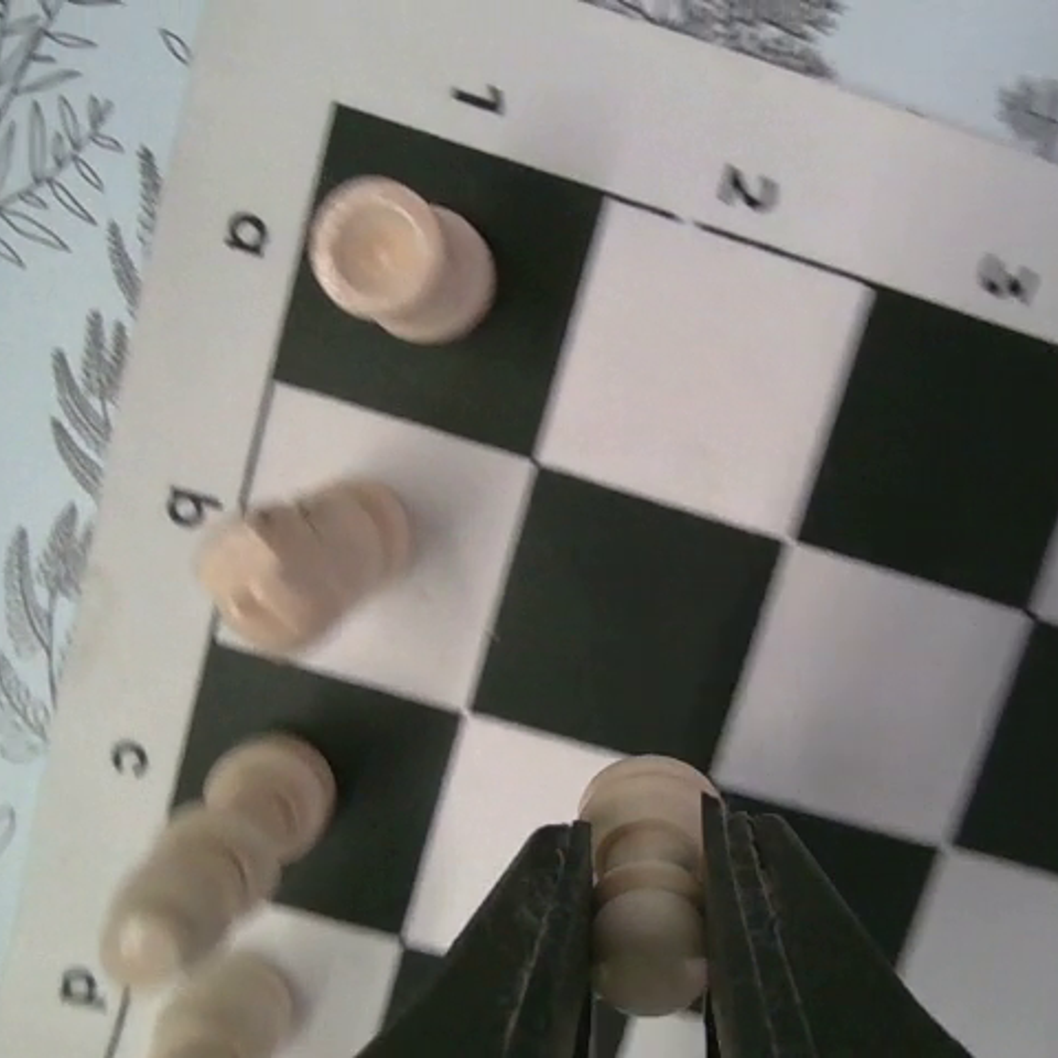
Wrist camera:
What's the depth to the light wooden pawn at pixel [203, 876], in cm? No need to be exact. 10 centimeters, roughly.
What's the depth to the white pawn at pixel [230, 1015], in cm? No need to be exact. 13 centimeters, roughly.
